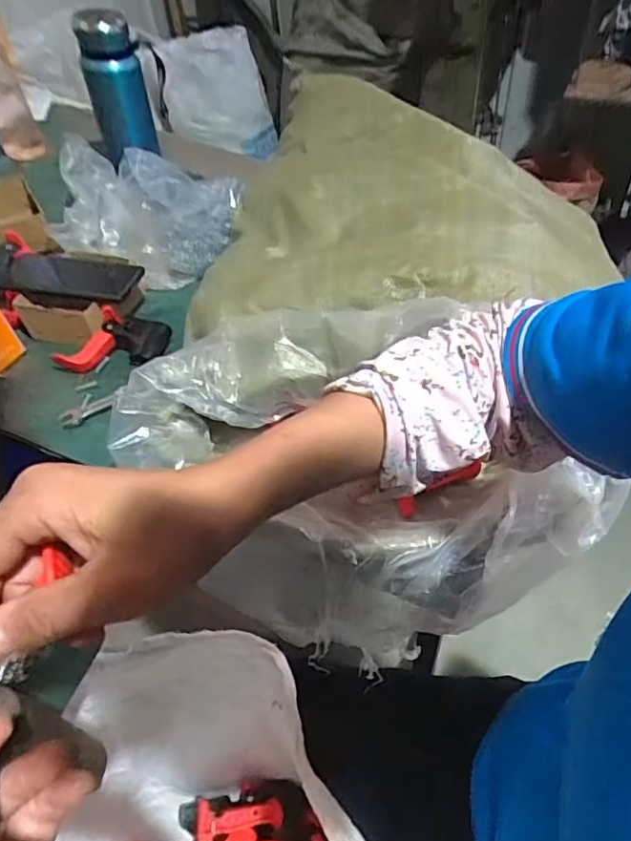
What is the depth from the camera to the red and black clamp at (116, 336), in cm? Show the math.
Edges: (52, 355), (171, 334)
Real span across the view ≈ 13.2 cm
Apparent span = sqrt((171 - 52)^2 + (355 - 334)^2) = 121 px
Focal length ≈ 550 px
Distance = focal length * real span / apparent span = 550 * 13.2 / 121 = 60.0 cm
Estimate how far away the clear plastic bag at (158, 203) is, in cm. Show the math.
Edges: (59, 169), (232, 225)
Real span across the view ≈ 21.8 cm
Apparent span = sqrt((232 - 59)^2 + (225 - 169)^2) = 182 px
Distance = focal length * real span / apparent span = 550 * 21.8 / 182 = 65.9 cm
